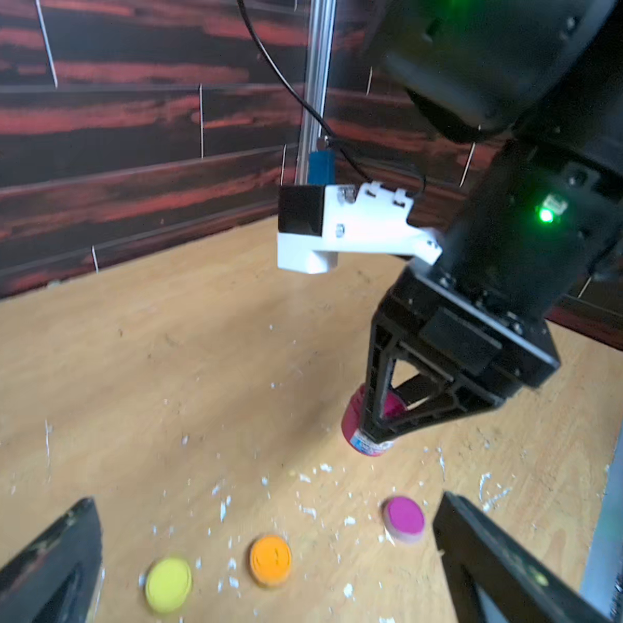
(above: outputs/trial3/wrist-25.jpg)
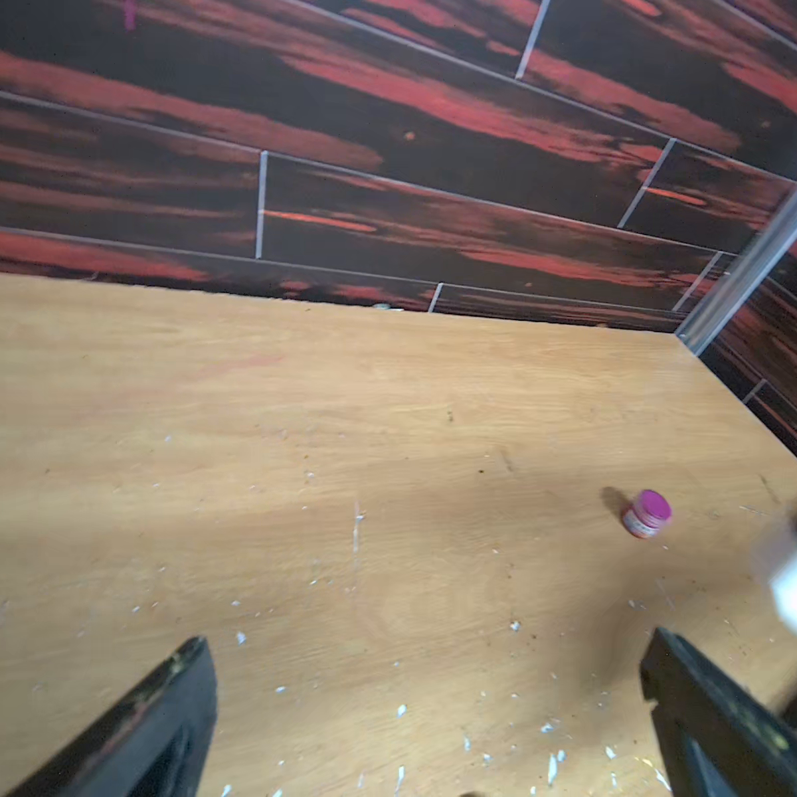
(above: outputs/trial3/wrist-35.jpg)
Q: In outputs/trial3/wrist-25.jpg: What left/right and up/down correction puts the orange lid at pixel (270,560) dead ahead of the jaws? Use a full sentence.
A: Aiming the tool tip at the orange lid at pixel (270,560) without moving forward requires 0.4 centimetres right and 18.9 centimetres down.
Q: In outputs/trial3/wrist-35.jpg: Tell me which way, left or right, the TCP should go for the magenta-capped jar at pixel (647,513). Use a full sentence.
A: The magenta-capped jar at pixel (647,513) is positioned to the gripper's right.
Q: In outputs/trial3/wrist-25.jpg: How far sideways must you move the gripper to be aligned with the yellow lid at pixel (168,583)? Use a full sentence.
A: Seen from the wrist camera, the yellow lid at pixel (168,583) is offset from the fingertips by 7.0 centimetres left.
